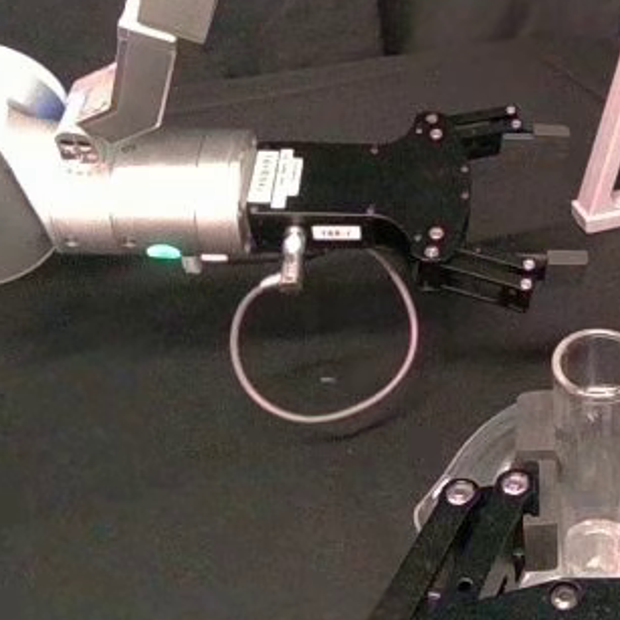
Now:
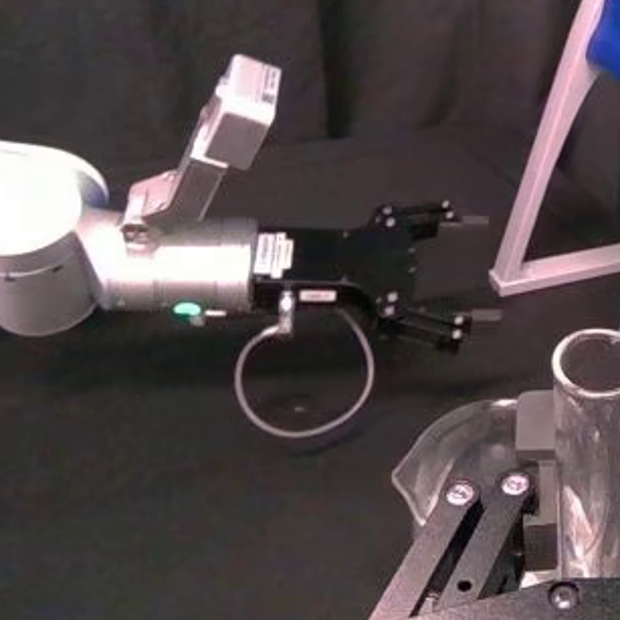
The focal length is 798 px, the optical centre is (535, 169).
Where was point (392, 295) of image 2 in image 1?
[436, 231]
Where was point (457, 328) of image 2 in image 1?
[527, 275]
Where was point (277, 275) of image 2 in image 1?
[280, 205]
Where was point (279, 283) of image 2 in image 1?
[284, 216]
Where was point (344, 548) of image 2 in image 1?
[374, 577]
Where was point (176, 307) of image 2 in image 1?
[149, 250]
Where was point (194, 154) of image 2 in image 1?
[125, 21]
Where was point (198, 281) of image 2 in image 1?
[171, 214]
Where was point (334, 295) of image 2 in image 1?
[358, 232]
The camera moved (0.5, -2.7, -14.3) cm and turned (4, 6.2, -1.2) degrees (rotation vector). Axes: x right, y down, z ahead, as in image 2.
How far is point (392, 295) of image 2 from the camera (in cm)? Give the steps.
Same point in image 1: (436, 231)
Lens distortion: small
Without the rotation = (436, 231) rotated by (-4, -6.2, 1.2) degrees = (344, 286)
Parallax in x = 344 − 392 = -48 px
Pixels from centre = 344 − 535 = -191 px
Depth = (focal length × move right − pixels from centre × move ahead) ÷ parallax = (798 × 0.5 − (-191) × (-14.3)) ÷ (-48) = (399 − 2731.3) ÷ (-48) = -2332.3 ÷ (-48) = 48.6 cm
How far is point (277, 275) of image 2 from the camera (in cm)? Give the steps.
Same point in image 1: (280, 205)
Lens distortion: small
Without the rotation = (280, 205) rotated by (-4, -6.2, 1.2) degrees = (178, 257)
Parallax in x = 178 − 277 = -99 px
Pixels from centre = 178 − 535 = -357 px
Depth = (focal length × move right − pixels from centre × move ahead) ÷ parallax = (798 × 0.5 − (-357) × (-14.3)) ÷ (-99) = (399 − 5105.1) ÷ (-99) = -4706.1 ÷ (-99) = 47.5 cm
